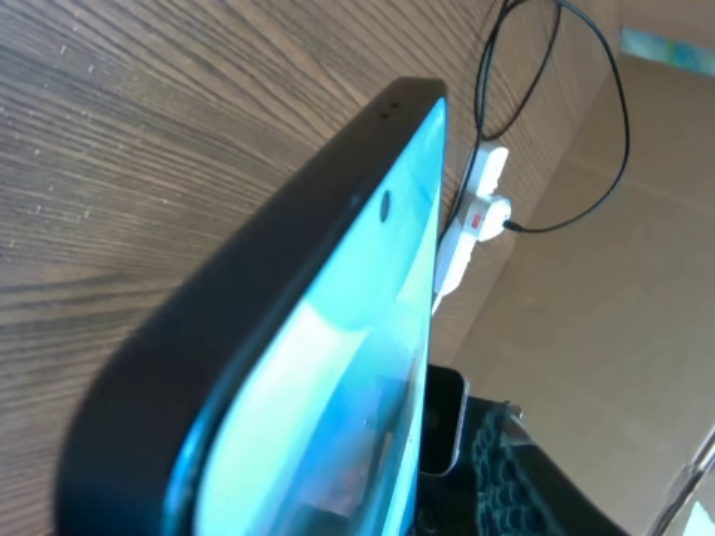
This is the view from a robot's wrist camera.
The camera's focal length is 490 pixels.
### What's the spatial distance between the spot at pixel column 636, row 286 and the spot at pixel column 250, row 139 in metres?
0.767

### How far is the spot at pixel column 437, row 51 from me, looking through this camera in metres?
0.412

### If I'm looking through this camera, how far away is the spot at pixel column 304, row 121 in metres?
0.329

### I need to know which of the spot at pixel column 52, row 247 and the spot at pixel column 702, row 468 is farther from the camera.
spot at pixel column 702, row 468

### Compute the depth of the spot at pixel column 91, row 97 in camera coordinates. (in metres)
0.219

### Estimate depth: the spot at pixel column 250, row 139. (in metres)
0.301

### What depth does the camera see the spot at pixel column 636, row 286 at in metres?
0.821

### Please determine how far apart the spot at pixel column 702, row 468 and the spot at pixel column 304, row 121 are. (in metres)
0.835

